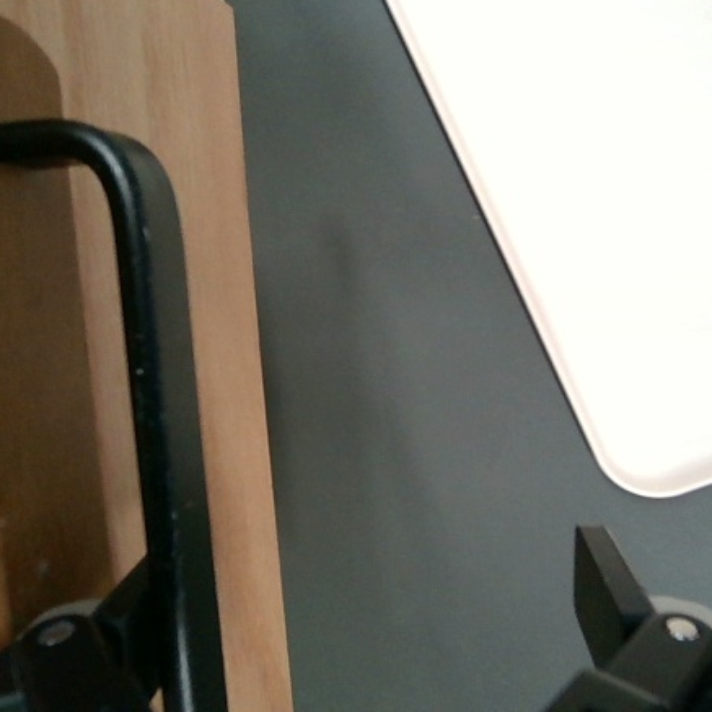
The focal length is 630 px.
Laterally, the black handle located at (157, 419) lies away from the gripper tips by 4cm left.
